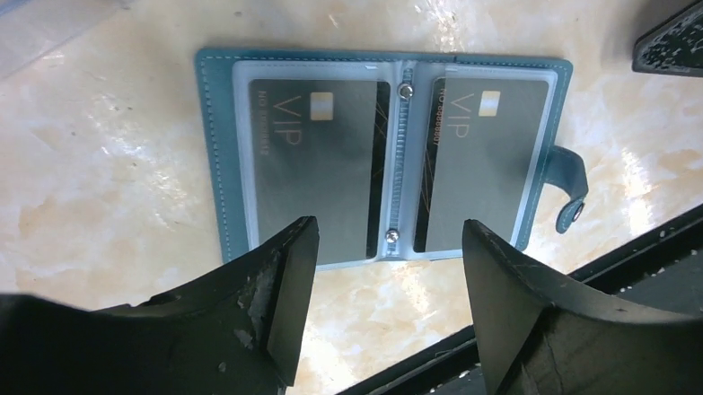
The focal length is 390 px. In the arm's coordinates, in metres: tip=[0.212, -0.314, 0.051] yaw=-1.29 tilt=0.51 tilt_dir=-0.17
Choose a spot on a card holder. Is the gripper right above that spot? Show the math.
Card holder: at (390, 143)
Spot straight below the gripper: (372, 198)
Error right in the picture: about 0.008 m
Error up in the picture: about 0.026 m
Picture right, in the arm's axes = (cos(yaw), sin(yaw)) = (cos(-1.29), sin(-1.29)) = (0.277, -0.961)
Picture up, in the arm's axes = (-sin(yaw), cos(yaw)) = (0.961, 0.277)
Move = error right * picture right + error up * picture up = 0.008 * (0.277, -0.961) + 0.026 * (0.961, 0.277) = (0.027, 0.000) m
Goal = tip + move = (0.212, -0.314) + (0.027, 0.000) = (0.239, -0.314) m
Length of the move = sqrt(0.027^2 + 0.000^2) = 0.027 m
Lined up (within 0.02 m)? 0.027 >= 0.02, so no
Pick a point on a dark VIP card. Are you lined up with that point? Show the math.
Dark VIP card: at (318, 118)
Spot straight below the gripper: (372, 198)
Error right in the picture: about -0.021 m
Error up in the picture: about 0.038 m
Picture right, in the arm's axes = (cos(yaw), sin(yaw)) = (cos(-1.29), sin(-1.29)) = (0.277, -0.961)
Picture up, in the arm's axes = (-sin(yaw), cos(yaw)) = (0.961, 0.277)
Move = error right * picture right + error up * picture up = -0.021 * (0.277, -0.961) + 0.038 * (0.961, 0.277) = (0.031, 0.031) m
Goal = tip + move = (0.212, -0.314) + (0.031, 0.031) = (0.243, -0.283) m
Length of the move = sqrt(0.031^2 + 0.031^2) = 0.044 m
Lined up (within 0.02 m)? 0.044 >= 0.02, so no
